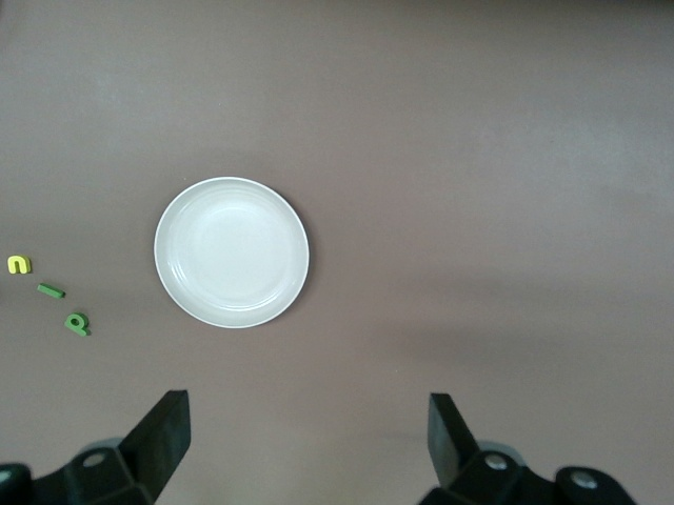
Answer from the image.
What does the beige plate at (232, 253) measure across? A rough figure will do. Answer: 20cm
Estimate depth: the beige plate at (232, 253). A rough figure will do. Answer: 54cm
